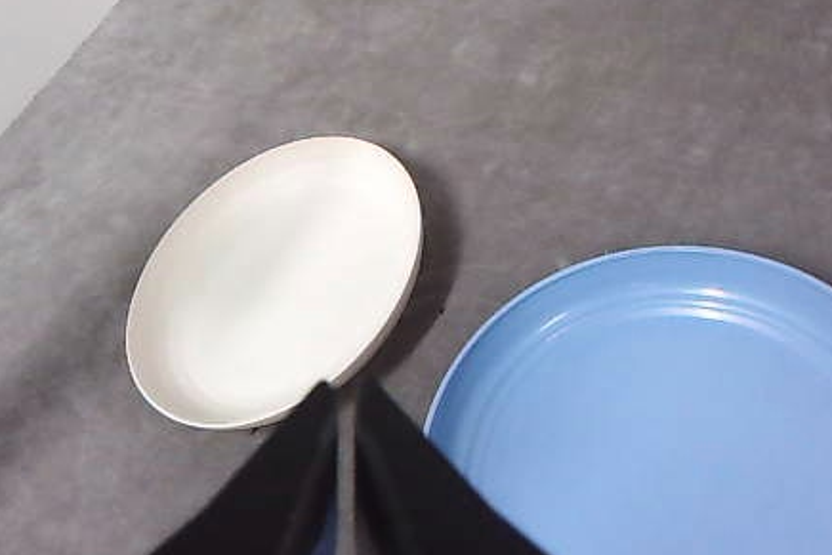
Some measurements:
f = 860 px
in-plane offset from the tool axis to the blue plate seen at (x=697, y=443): 14 cm to the right, then 15 cm down
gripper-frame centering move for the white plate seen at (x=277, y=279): 4 cm to the left, then 16 cm down
